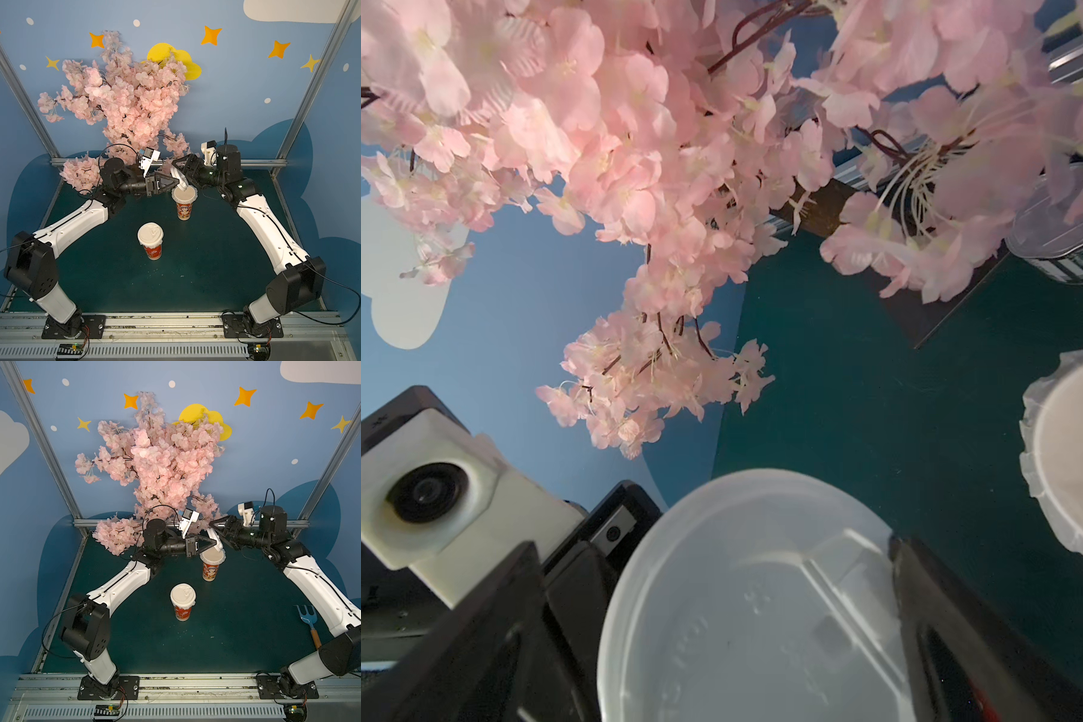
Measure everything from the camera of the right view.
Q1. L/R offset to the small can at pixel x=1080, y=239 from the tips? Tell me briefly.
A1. 11.0 inches to the right, roughly.

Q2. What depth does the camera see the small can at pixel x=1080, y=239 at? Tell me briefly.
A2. Roughly 12.0 inches from the viewpoint.

